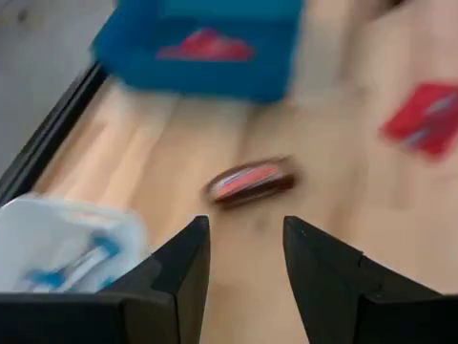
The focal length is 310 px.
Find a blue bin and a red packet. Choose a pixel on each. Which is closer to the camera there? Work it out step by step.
Blue bin: pixel (150, 24), depth: about 49.0 cm
Red packet: pixel (425, 124), depth: about 32.5 cm
Compare the depths: 32.5 < 49.0
Answer: red packet
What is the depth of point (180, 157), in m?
0.358
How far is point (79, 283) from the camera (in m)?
0.284
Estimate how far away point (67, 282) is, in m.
0.280
